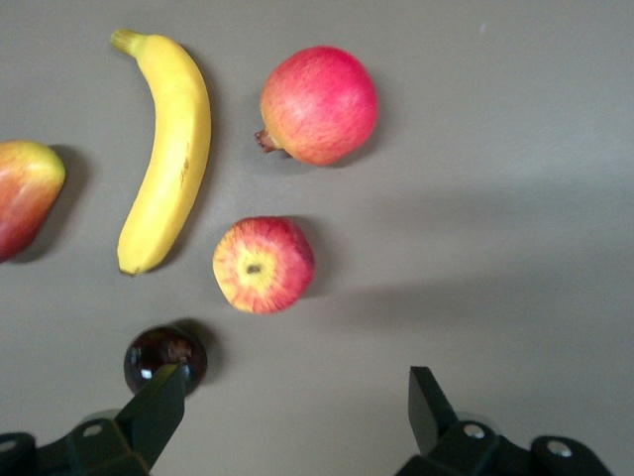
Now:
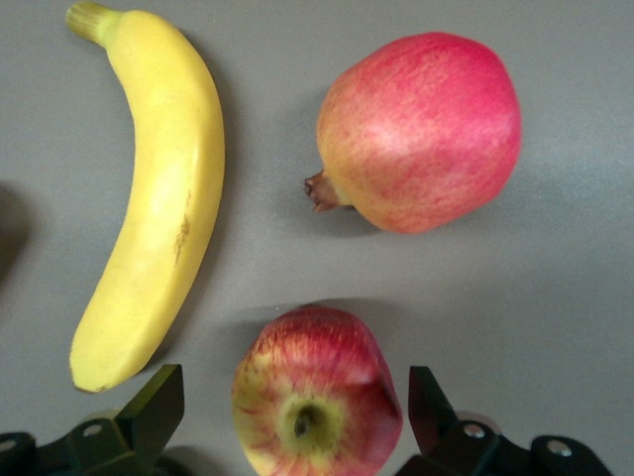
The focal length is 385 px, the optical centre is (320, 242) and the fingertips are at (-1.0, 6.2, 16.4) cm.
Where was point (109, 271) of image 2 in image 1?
[141, 192]
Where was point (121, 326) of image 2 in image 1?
[148, 227]
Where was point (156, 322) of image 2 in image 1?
[170, 225]
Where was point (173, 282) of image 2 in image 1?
[180, 198]
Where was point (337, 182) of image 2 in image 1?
[271, 133]
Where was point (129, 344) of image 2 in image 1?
[153, 238]
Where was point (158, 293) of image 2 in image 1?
[170, 205]
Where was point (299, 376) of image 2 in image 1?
[249, 240]
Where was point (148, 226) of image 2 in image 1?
[164, 164]
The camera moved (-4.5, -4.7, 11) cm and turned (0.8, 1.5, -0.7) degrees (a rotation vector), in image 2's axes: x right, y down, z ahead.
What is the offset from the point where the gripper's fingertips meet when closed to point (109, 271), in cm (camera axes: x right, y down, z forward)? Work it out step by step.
Match in image 1: (141, 192)
Lens distortion: small
Without the rotation = (141, 192) rotated by (-0.8, -1.5, 0.7) degrees = (130, 195)
Parallax in y = 195 - 271 = -76 px
Pixels from centre = 195 - 242 = -47 px
Depth = (focal length * move down - pixels from centre * move ahead) / parallax = (385 * (-4.7) - (-47) * 11) / (-76) = (-1809.5 - (-517)) / (-76) = -1292.5 / (-76) = 17.0 cm
Right of the camera = (x - centre x) * depth / focal length = (109 - 320) * 17.0 / 385 = -9.3 cm
Down from the camera = (y - centre y) * depth / focal length = (271 - 242) * 17.0 / 385 = 1.3 cm
Offset = (right, down, depth) - fingertips = (-9.3, 1.3, 17.0) - (-1.0, 6.2, 16.4) = (-8.3, -4.9, 0.6) cm
If I closed now, would that point be between the fingertips? no
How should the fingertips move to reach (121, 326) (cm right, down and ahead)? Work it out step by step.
Match in image 1: (148, 227)
Lens distortion: small
Without the rotation = (148, 227) rotated by (-0.8, -1.5, 0.7) degrees = (136, 230)
Parallax in y = 230 - 326 = -96 px
Pixels from centre = 230 - 242 = -12 px
Depth = (focal length * move down - pixels from centre * move ahead) / parallax = (385 * (-4.7) - (-12) * 11) / (-96) = (-1809.5 - (-132)) / (-96) = -1677.5 / (-96) = 17.5 cm
Right of the camera = (x - centre x) * depth / focal length = (121 - 320) * 17.5 / 385 = -9.0 cm
Down from the camera = (y - centre y) * depth / focal length = (326 - 242) * 17.5 / 385 = 3.8 cm
Offset = (right, down, depth) - fingertips = (-9.0, 3.8, 17.5) - (-1.0, 6.2, 16.4) = (-8.0, -2.4, 1.1) cm
If I closed now, would that point be between the fingertips? no
